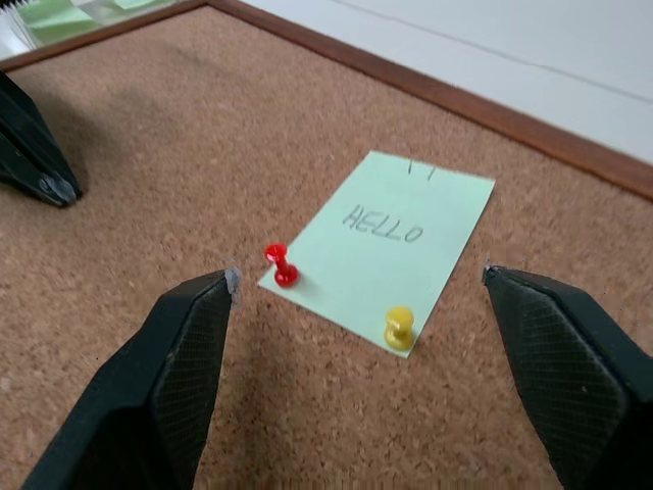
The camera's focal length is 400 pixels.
in the picture how much farther away point [94, 94] is than the note at [393, 249]

9.1 cm

What's the depth to the red pin at [280, 265]?

11.9 cm

Of point [113, 245] and the yellow pin at [397, 328], which one is farther from the camera?

Point [113, 245]

Need depth of point [229, 289] from the camera.

9.4 cm

